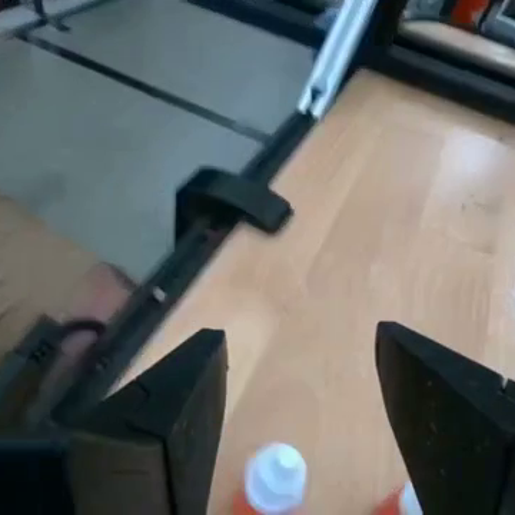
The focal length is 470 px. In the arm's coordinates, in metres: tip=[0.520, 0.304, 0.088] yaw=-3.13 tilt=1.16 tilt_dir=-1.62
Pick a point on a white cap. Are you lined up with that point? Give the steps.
White cap: at (276, 467)
Spot straight below the gripper: (255, 473)
Offset right in the picture ≈ 0.000 m
Offset up in the picture ≈ -0.013 m
Picture right, in the arm's axes = (cos(yaw), sin(yaw)) = (cos(-3.13), sin(-3.13)) = (-1.000, -0.012)
Picture up, in the arm's axes = (-sin(yaw), cos(yaw)) = (0.012, -1.000)
Move = offset right × picture right + offset up × picture up = 0.000 × (-1.000, -0.012) + (-0.013) × (0.012, -1.000) = (0.000, 0.013) m
Target = tip + move = (0.520, 0.304) + (0.000, 0.013) = (0.520, 0.317) m
Distance to move = √(0.000² + 0.013²) = 0.013 m
Lined up (within 0.02 m)? 0.013 < 0.02, so yes
